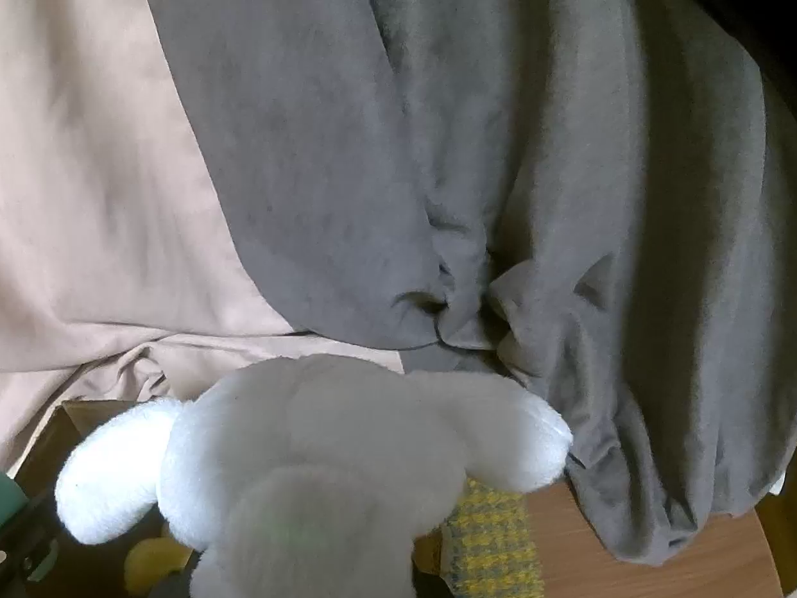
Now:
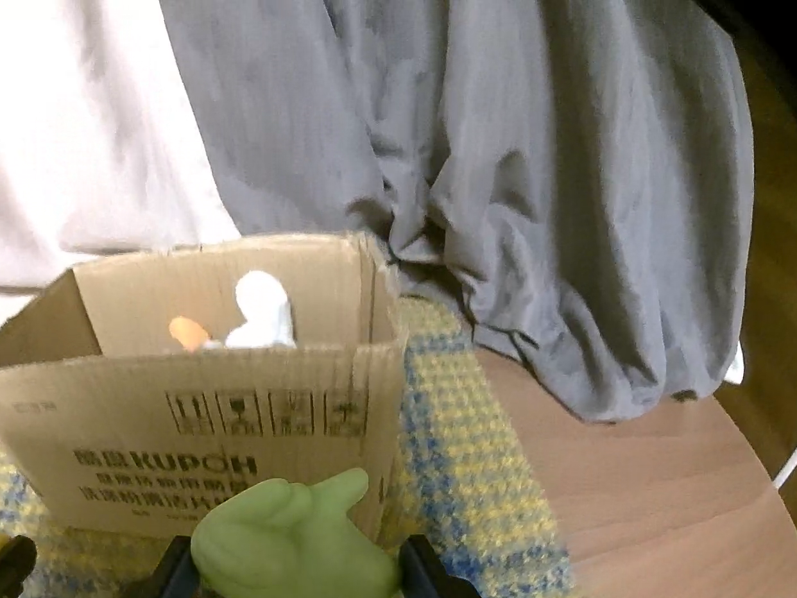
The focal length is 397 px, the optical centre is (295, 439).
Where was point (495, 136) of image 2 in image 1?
[589, 239]
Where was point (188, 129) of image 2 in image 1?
[197, 179]
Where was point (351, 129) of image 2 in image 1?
[405, 206]
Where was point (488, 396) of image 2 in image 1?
[523, 536]
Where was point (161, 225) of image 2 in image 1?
[171, 303]
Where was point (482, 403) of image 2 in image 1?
[516, 546]
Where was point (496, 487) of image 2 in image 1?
out of view
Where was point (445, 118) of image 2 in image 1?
[530, 209]
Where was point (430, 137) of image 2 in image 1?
[499, 207]
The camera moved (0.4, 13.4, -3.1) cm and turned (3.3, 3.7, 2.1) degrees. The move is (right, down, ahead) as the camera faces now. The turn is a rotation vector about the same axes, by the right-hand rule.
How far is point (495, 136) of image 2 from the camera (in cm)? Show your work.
Same point in image 1: (589, 239)
Lens distortion: too large to triangulate
Depth by eye ≈ 23.4 cm
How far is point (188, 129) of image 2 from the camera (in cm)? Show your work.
Same point in image 1: (197, 179)
Lens distortion: too large to triangulate
Depth by eye ≈ 33.3 cm
